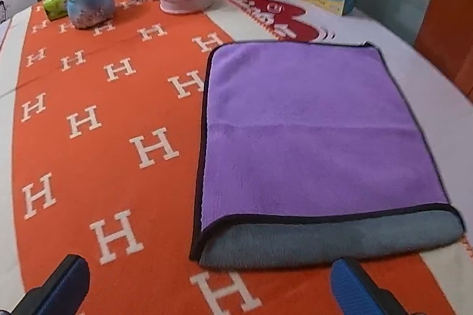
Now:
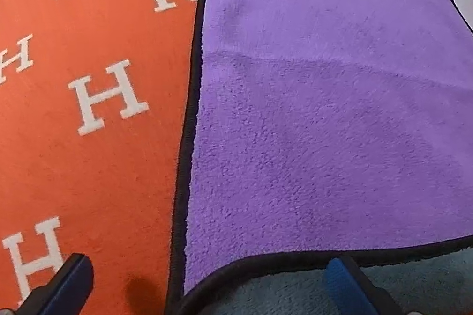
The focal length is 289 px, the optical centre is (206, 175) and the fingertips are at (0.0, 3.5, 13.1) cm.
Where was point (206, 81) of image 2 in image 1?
[209, 140]
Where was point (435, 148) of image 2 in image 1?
[341, 166]
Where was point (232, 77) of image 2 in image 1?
[223, 138]
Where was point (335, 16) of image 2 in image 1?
[284, 95]
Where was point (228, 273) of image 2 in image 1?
[221, 222]
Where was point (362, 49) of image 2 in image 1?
[297, 114]
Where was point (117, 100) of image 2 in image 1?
[161, 150]
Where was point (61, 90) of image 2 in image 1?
[124, 143]
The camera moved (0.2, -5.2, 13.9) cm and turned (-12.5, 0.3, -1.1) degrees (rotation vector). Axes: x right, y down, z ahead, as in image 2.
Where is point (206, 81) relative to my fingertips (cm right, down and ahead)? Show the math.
In image 1: (209, 140)
Lens distortion: small
Corrected for the turn = (209, 140) rotated by (12.5, -0.3, 1.1) degrees = (209, 73)
Parallax in y = 73 - 81 = -8 px, too small to triangulate
Depth by eye ~ 15.9 cm
Right of the camera ~ -0.1 cm
Down from the camera ~ -5.4 cm
From the fingertips = (right, down, depth) - fingertips = (-0.1, -5.4, 15.9) - (0.0, 3.5, 13.1) = (-0.1, -8.9, 2.8) cm
Would the fingertips close on that exact spot? no
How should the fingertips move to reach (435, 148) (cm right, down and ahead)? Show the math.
In image 1: (341, 166)
Lens distortion: too large to triangulate
Depth by eye ~ 13.8 cm
Right of the camera ~ 14.3 cm
Down from the camera ~ -1.7 cm
From the fingertips = (right, down, depth) - fingertips = (14.3, -1.7, 13.8) - (0.0, 3.5, 13.1) = (14.3, -5.2, 0.7) cm
Would the fingertips close on that exact spot? no
